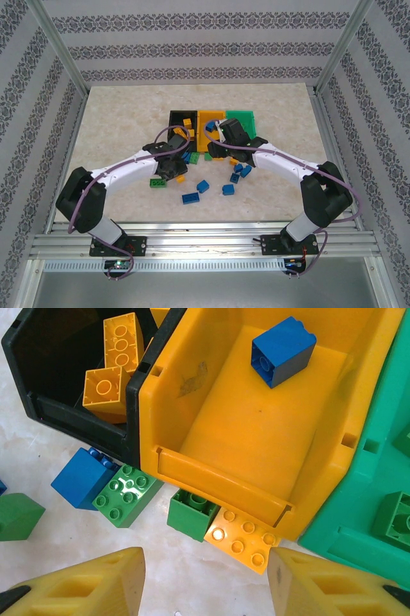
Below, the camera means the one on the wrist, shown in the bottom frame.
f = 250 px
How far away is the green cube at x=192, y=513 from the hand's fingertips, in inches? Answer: ~3.4 in
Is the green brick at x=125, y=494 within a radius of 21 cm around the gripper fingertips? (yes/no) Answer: Yes
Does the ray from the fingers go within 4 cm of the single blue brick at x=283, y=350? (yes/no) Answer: No
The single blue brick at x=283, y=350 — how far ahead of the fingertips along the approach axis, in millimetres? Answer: ~143 mm
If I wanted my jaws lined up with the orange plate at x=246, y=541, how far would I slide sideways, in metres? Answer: Right 0.029 m
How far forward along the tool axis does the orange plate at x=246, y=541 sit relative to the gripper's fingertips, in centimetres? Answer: ~6.7 cm
